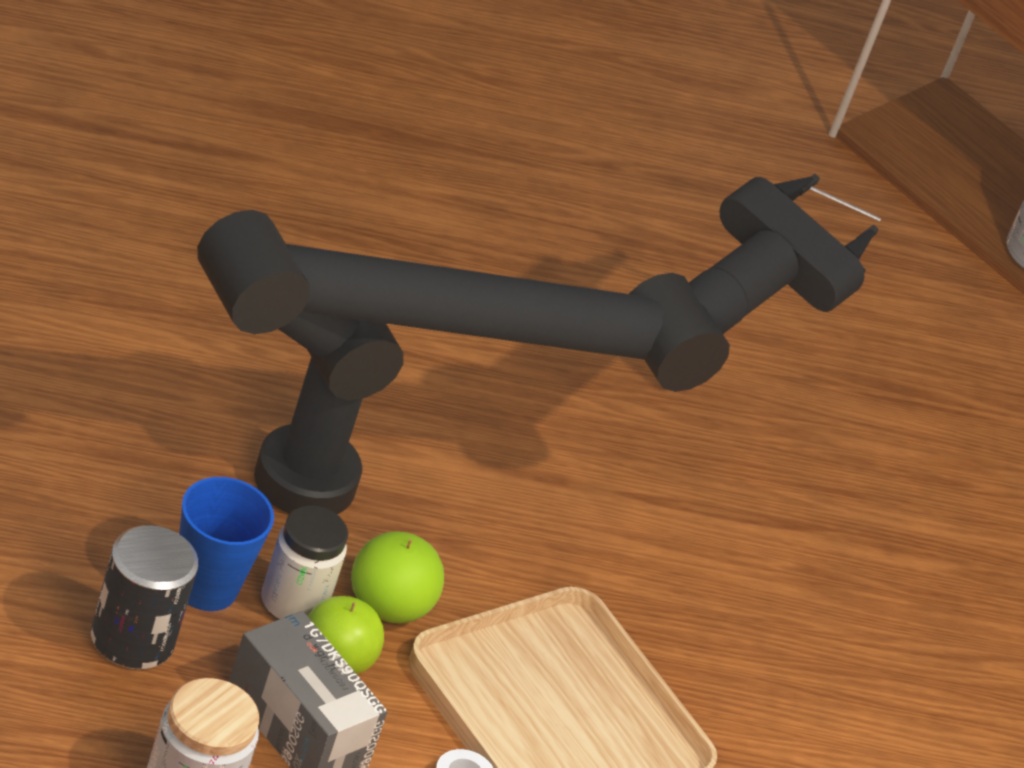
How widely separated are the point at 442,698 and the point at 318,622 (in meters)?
0.129

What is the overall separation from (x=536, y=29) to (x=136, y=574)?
1.081 m

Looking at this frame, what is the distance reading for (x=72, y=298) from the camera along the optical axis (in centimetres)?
373.0

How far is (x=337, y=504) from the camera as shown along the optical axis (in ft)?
11.791

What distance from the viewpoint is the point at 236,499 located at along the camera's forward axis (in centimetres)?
347.8

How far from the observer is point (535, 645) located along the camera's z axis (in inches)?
139.83

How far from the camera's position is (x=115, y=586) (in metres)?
3.358

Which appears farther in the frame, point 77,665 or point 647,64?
point 647,64

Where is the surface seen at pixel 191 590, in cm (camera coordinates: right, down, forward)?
(-28.0, 18.1, 346.8)

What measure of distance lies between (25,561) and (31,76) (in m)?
0.665

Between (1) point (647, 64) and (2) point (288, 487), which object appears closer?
(2) point (288, 487)

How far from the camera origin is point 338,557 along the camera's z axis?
345.7 centimetres

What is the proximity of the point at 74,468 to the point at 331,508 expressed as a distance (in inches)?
9.23

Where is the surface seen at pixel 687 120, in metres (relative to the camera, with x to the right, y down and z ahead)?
(0.184, -0.277, 4.167)

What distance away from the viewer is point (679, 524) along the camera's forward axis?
3718 millimetres

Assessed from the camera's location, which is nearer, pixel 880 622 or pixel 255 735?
pixel 255 735

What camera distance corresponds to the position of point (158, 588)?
3341mm
